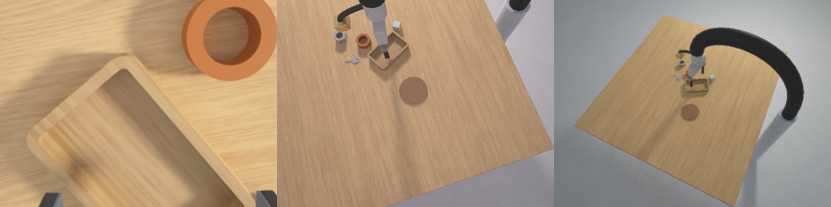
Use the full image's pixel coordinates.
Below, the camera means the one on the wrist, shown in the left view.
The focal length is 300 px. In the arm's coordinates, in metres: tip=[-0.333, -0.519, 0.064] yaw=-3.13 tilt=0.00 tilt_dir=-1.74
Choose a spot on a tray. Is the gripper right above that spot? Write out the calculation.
Tray: at (140, 163)
Going straight down, the gripper lands at: (153, 159)
Offset right in the image ≈ -0.008 m
Offset up in the image ≈ -0.003 m
Image right, in the arm's axes = (cos(yaw), sin(yaw)) = (cos(-3.13), sin(-3.13)) = (-1.000, -0.012)
Image up, in the arm's axes = (-sin(yaw), cos(yaw)) = (0.012, -1.000)
Move = offset right × image right + offset up × image up = -0.008 × (-1.000, -0.012) + (-0.003) × (0.012, -1.000) = (0.008, 0.003) m
Target = tip + move = (-0.333, -0.519) + (0.008, 0.003) = (-0.325, -0.516) m
Distance to move = √(0.008² + 0.003²) = 0.009 m
Lined up (within 0.02 m)? 0.009 < 0.02, so yes
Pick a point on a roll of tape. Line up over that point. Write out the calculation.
Roll of tape: at (256, 40)
Going straight down, the gripper lands at: (153, 159)
Offset right in the image ≈ 0.058 m
Offset up in the image ≈ 0.077 m
Image right, in the arm's axes = (cos(yaw), sin(yaw)) = (cos(-3.13), sin(-3.13)) = (-1.000, -0.012)
Image up, in the arm's axes = (-sin(yaw), cos(yaw)) = (0.012, -1.000)
Move = offset right × image right + offset up × image up = 0.058 × (-1.000, -0.012) + 0.077 × (0.012, -1.000) = (-0.057, -0.078) m
Target = tip + move = (-0.333, -0.519) + (-0.057, -0.078) = (-0.390, -0.597) m
Distance to move = √((-0.057)² + (-0.078)²) = 0.097 m
Lined up already (within 0.02 m)? 0.097 ≥ 0.02, so no
